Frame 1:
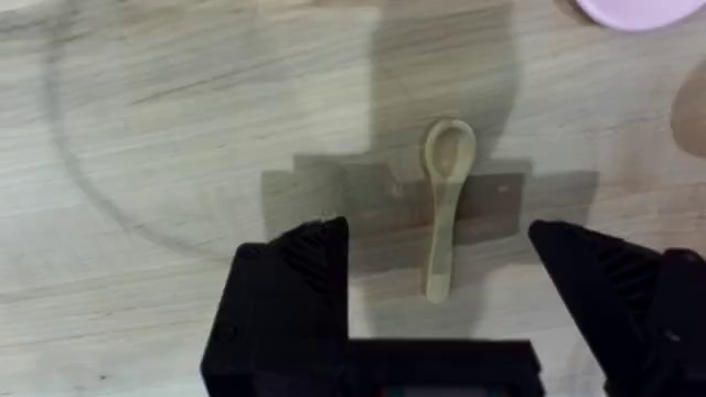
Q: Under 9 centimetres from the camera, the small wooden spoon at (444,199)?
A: Nope.
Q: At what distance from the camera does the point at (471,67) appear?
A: 19 centimetres.
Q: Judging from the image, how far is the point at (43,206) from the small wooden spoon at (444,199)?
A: 21 centimetres.
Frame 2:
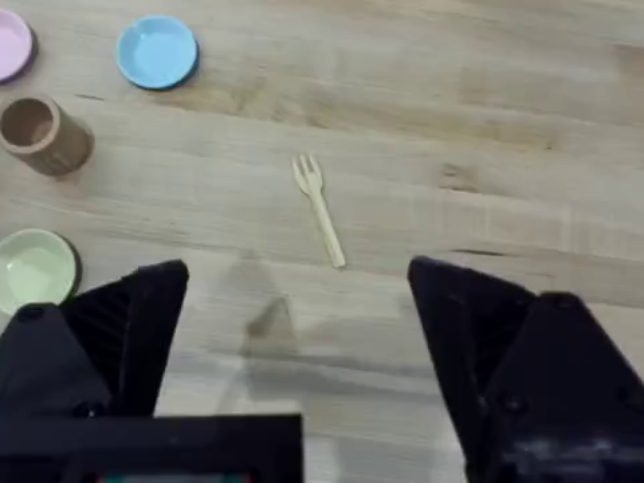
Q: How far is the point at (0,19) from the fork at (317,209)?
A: 37 centimetres.
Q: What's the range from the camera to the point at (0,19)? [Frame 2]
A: 47 centimetres.
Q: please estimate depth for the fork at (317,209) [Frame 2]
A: 46 centimetres.
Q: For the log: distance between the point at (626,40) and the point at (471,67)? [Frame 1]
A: 7 centimetres.
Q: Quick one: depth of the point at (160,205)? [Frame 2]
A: 45 centimetres.
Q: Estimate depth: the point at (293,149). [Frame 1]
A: 20 centimetres.
